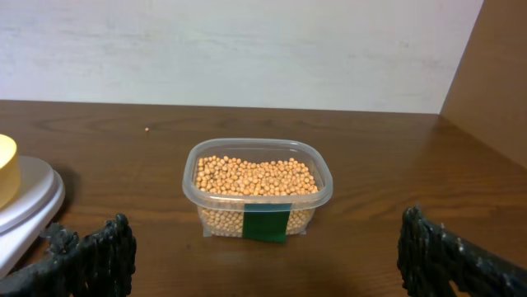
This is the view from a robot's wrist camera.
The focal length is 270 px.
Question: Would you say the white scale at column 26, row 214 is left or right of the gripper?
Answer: left

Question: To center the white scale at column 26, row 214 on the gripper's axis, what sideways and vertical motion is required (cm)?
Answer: left by 23.5 cm / down by 10.0 cm

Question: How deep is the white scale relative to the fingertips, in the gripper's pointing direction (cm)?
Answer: 13.9 cm

